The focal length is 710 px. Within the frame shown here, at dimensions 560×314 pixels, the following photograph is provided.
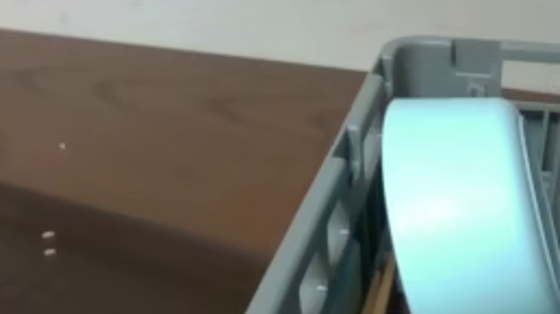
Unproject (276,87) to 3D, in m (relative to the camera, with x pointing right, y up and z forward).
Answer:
(0.000, 0.060, 0.630)

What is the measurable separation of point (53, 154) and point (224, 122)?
126mm

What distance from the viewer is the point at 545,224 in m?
0.257

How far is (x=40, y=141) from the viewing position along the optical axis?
563 mm

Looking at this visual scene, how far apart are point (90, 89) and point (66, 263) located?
26.0 centimetres

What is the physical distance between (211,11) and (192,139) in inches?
7.53

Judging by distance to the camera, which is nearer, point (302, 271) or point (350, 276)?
point (302, 271)

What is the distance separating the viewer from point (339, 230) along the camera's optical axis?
0.305 meters

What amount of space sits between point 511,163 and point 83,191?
328 mm

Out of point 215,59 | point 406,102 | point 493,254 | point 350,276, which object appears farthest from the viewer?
point 215,59

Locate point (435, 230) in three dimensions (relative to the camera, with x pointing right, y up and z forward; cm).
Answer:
(5.3, -2.5, 23.6)

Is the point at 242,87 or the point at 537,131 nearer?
the point at 537,131

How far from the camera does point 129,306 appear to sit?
1.241ft

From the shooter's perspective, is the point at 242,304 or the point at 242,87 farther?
the point at 242,87

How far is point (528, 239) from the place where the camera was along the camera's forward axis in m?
0.234

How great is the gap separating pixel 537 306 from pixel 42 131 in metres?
0.441

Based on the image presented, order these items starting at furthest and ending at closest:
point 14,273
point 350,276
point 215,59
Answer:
point 215,59, point 14,273, point 350,276

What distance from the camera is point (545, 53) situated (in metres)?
0.404

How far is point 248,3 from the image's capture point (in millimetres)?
673

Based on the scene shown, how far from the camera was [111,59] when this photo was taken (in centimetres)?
70.6

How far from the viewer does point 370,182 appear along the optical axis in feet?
1.143

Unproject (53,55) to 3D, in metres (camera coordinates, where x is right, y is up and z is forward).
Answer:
(-0.213, 0.097, 0.725)

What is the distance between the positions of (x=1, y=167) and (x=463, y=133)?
1.240ft
